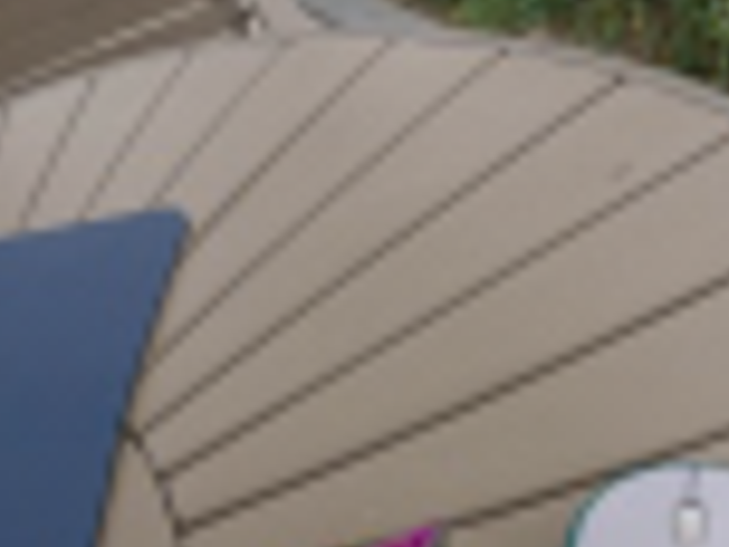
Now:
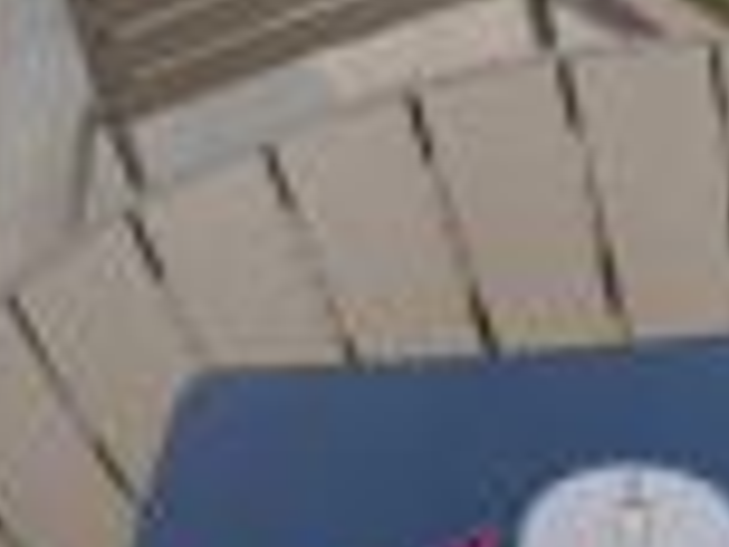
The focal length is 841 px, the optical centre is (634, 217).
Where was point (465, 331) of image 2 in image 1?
out of view
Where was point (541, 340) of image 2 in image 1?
out of view
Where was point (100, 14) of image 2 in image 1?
out of view
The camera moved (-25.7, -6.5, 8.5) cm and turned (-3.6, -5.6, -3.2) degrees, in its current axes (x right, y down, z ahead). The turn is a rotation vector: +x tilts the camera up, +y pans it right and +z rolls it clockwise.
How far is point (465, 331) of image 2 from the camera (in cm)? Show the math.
Same point in image 1: out of view, so can't triangulate
Estimated depth ~ 27.2 cm
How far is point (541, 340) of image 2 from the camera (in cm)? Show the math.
Same point in image 1: out of view, so can't triangulate
Estimated depth ~ 26.7 cm
